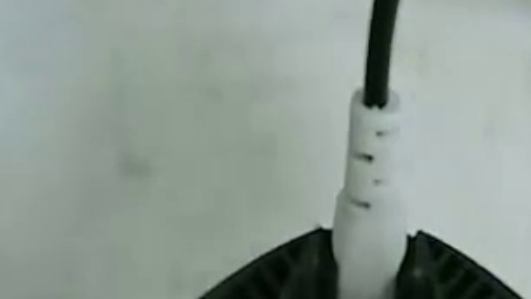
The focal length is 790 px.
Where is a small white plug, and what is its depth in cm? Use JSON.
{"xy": [367, 233], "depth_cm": 12.4}
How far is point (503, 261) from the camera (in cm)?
22.8
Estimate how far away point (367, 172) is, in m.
0.121
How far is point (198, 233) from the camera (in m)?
0.229
